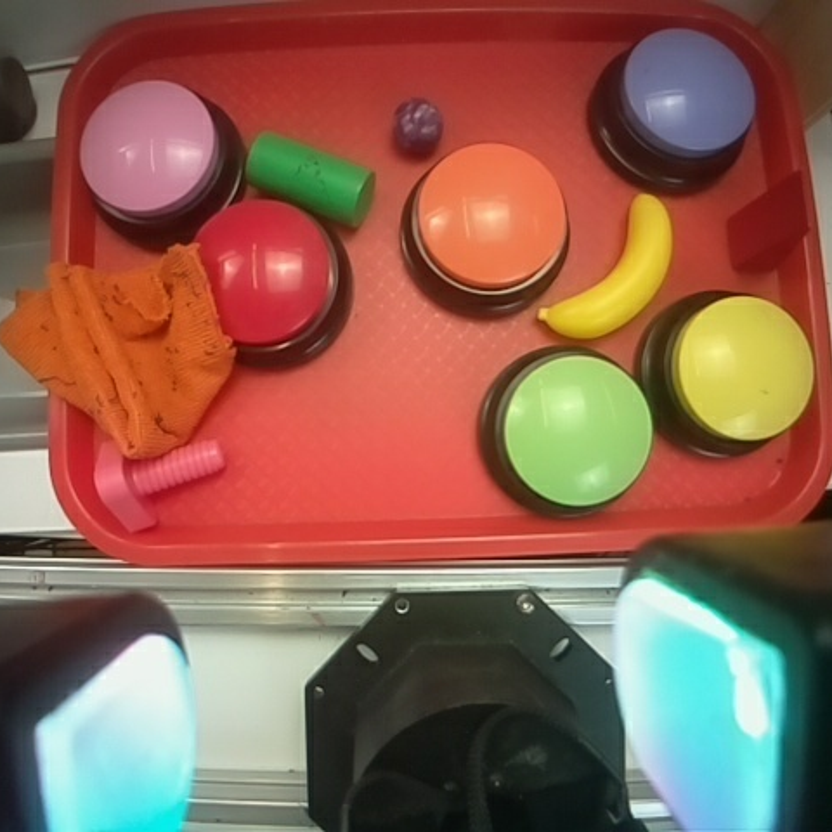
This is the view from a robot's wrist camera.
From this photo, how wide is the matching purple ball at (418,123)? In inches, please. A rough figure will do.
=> 1 inch
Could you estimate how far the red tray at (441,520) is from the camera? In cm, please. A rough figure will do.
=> 30 centimetres
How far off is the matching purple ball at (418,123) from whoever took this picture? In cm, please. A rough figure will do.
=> 29 centimetres
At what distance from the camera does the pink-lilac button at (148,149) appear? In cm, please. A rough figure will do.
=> 28 centimetres
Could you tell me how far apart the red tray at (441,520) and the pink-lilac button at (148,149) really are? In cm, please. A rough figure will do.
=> 24 centimetres
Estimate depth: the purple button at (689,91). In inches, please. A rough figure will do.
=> 11 inches
